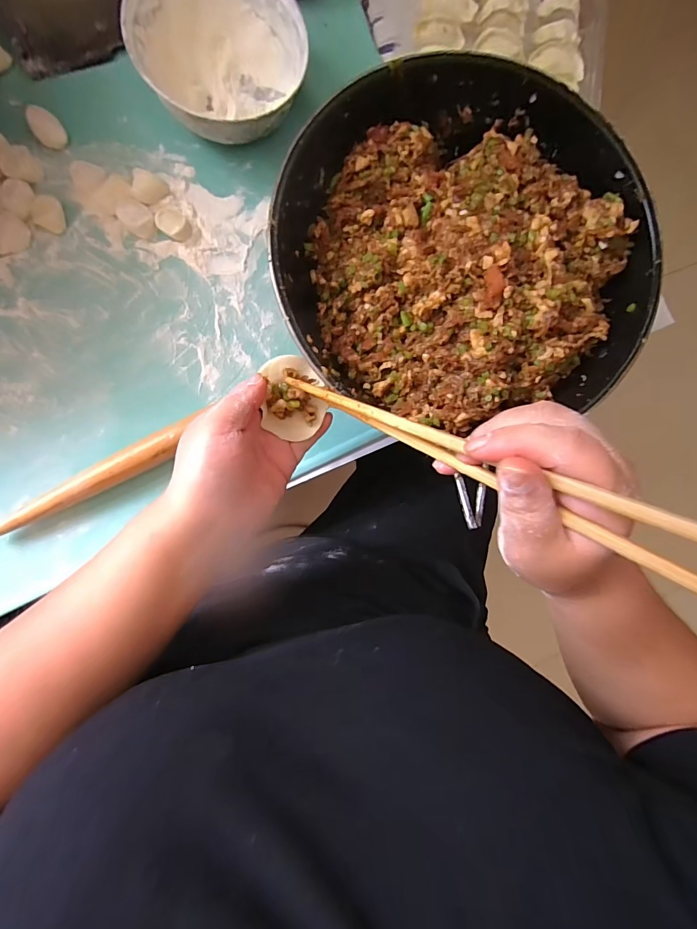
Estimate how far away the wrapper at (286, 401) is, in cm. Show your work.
Edges: (293, 355), (293, 443)
Real size ≈ 6.4 cm
Apparent size = 443 - 355 = 88 px
Focal length ≈ 400 px
Depth = focal length * real size / apparent size = 400 * 6.4 / 88 = 29.1 cm
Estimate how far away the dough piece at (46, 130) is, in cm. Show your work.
Edges: (27, 105), (64, 148)
Real size ≈ 5.0 cm
Apparent size = sqrt((64 - 27)^2 + (148 - 105)^2) = 57 px
Depth = focal length * real size / apparent size = 400 * 5.0 / 57 = 35.1 cm
